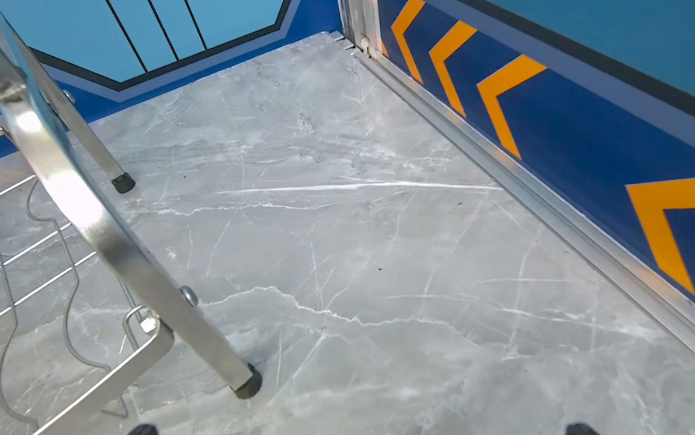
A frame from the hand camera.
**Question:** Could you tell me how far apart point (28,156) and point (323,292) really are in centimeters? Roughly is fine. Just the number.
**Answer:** 17

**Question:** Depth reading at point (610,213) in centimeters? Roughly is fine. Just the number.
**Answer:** 29

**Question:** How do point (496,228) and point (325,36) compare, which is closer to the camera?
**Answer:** point (496,228)

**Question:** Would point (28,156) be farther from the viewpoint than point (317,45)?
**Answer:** No

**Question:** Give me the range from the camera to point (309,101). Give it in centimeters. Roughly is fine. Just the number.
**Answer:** 41

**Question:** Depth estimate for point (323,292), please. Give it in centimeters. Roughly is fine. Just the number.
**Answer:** 26

